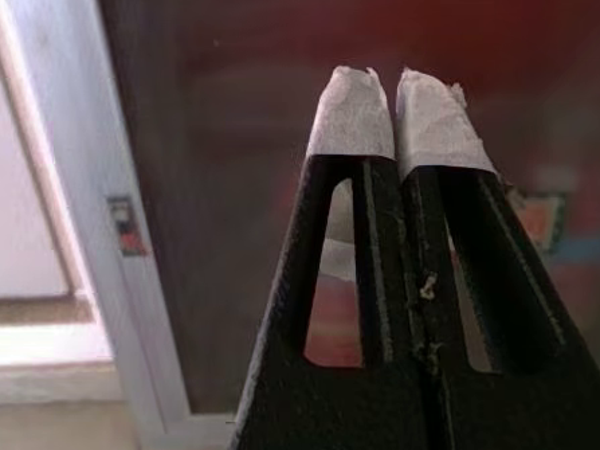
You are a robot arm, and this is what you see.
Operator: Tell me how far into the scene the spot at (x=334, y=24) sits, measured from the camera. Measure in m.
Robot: Approx. 0.726 meters
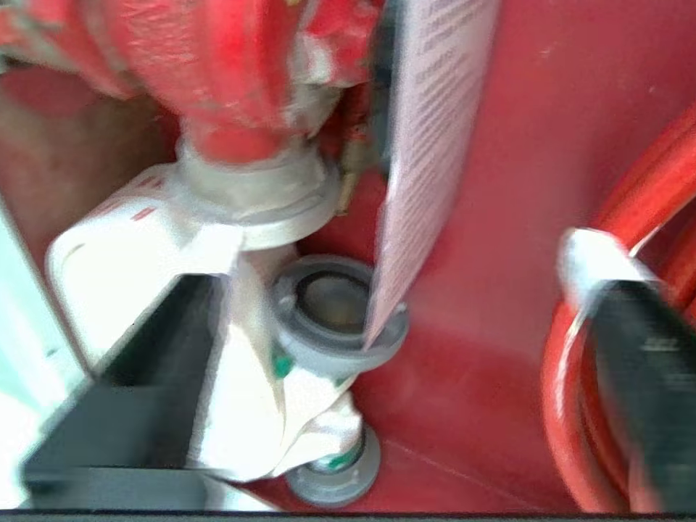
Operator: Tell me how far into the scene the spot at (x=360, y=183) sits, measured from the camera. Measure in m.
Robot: Approx. 0.344 meters
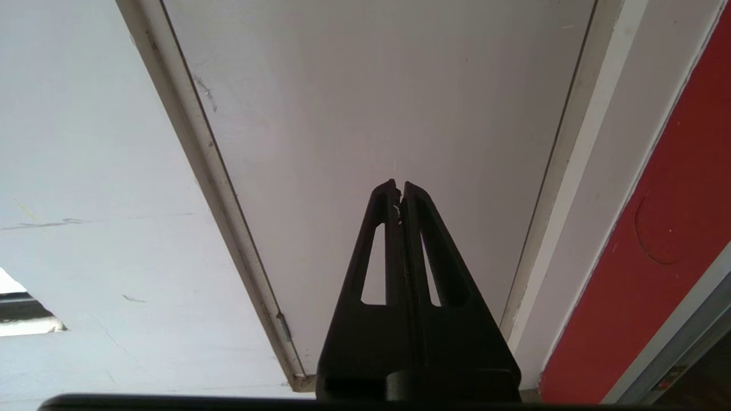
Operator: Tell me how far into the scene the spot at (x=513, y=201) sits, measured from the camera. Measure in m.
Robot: Approx. 0.637 meters
